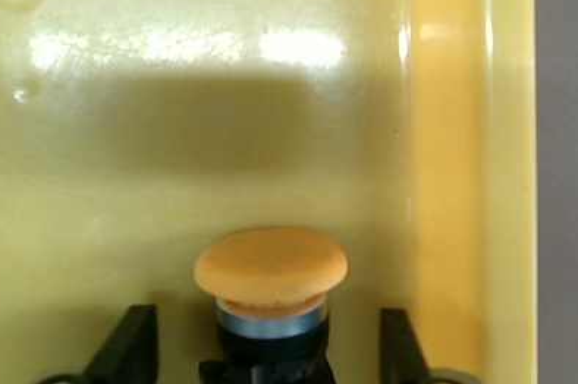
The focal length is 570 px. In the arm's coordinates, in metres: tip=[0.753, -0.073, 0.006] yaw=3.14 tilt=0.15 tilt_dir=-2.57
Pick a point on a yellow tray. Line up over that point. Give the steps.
Yellow tray: at (156, 16)
Where the gripper would land: (271, 336)
Gap right in the image ~ -0.030 m
Gap up in the image ~ 0.092 m
Image right, in the arm's axes = (cos(yaw), sin(yaw)) = (cos(3.14), sin(3.14)) = (-1.000, 0.002)
Image up, in the arm's axes = (-sin(yaw), cos(yaw)) = (-0.002, -1.000)
Move = gap right * image right + gap up * image up = -0.030 * (-1.000, 0.002) + 0.092 * (-0.002, -1.000) = (0.030, -0.092) m
Goal = tip + move = (0.753, -0.073) + (0.030, -0.092) = (0.783, -0.165) m
Length of the move = sqrt(0.030**2 + (-0.092)**2) = 0.097 m
Lined up to begin with (within 0.02 m)? 0.097 >= 0.02, so no
